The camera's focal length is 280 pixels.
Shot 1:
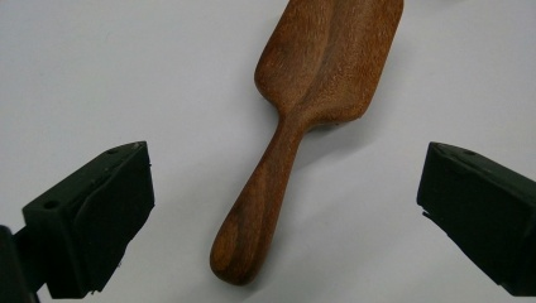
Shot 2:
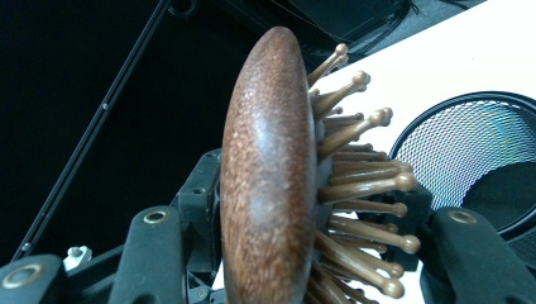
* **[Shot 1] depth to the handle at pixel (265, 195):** 0.159 m
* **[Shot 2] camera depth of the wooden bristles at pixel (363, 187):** 0.074 m
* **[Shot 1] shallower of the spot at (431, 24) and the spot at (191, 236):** the spot at (191, 236)
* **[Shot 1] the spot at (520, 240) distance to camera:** 0.061 m
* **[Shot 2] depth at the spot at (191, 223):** 0.079 m
